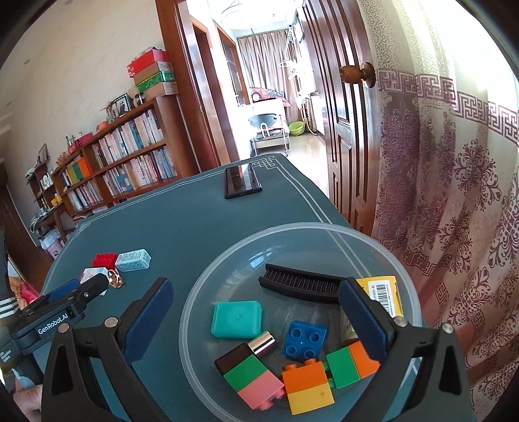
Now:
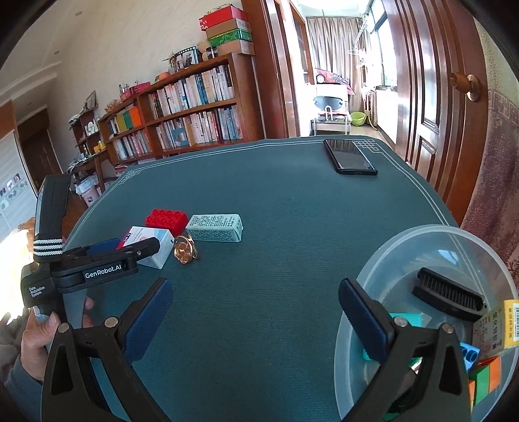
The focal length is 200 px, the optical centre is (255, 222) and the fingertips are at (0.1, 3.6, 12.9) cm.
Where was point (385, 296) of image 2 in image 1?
[233, 292]
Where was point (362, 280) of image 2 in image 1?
[199, 284]
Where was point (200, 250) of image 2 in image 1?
[125, 277]
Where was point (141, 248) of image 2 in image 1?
[87, 288]
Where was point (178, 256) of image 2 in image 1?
[112, 284]
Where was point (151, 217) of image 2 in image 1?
[95, 261]
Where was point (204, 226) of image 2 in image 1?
[125, 261]
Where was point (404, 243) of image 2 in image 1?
[242, 249]
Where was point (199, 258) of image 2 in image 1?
[125, 283]
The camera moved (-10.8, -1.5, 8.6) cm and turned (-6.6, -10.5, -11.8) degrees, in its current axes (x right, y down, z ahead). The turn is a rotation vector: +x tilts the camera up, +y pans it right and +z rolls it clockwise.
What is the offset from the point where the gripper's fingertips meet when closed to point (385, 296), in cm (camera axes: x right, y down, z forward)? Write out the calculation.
In image 1: (233, 292)
Lens distortion: too large to triangulate
Estimated depth ≈ 14.0 cm
Right of the camera ≈ 11.4 cm
Down from the camera ≈ 6.5 cm
Offset = (right, down, depth) - fingertips = (11.4, 6.5, 14.0) - (0.1, 3.6, 12.9) = (11.3, 2.9, 1.1) cm
If I closed now, would that point be between the fingertips? no
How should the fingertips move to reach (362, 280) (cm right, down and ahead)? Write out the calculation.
In image 1: (199, 284)
Lens distortion: too large to triangulate
Estimated depth ≈ 13.0 cm
Right of the camera ≈ 7.9 cm
Down from the camera ≈ 4.3 cm
Offset = (right, down, depth) - fingertips = (7.9, 4.3, 13.0) - (0.1, 3.6, 12.9) = (7.8, 0.7, 0.1) cm
If I closed now, would that point be between the fingertips? no
